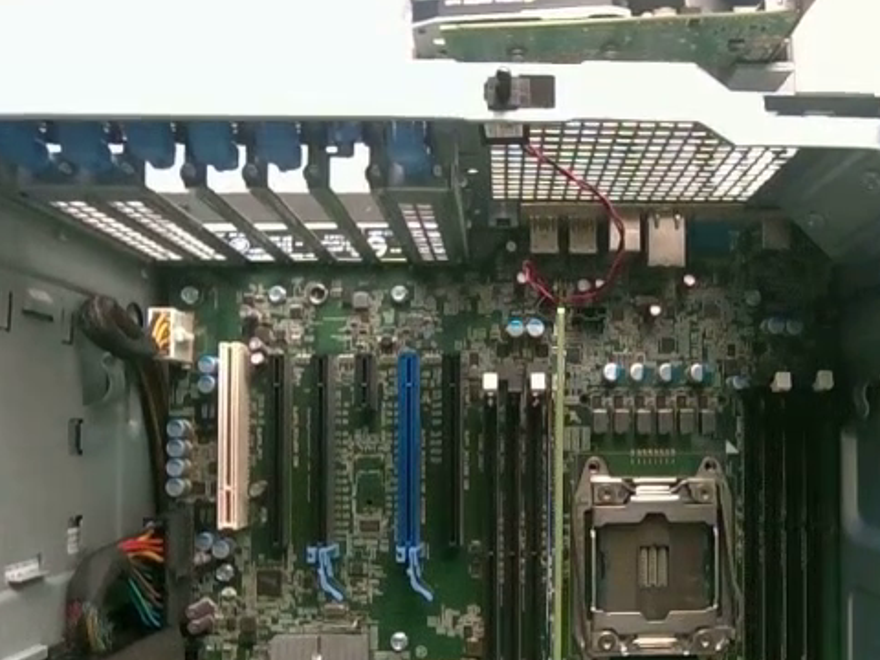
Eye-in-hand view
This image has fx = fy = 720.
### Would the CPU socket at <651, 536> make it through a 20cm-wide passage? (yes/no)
Yes

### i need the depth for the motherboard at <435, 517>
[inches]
13.6in

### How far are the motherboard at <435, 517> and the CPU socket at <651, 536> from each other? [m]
0.104m

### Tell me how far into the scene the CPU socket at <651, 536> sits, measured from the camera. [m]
0.346m

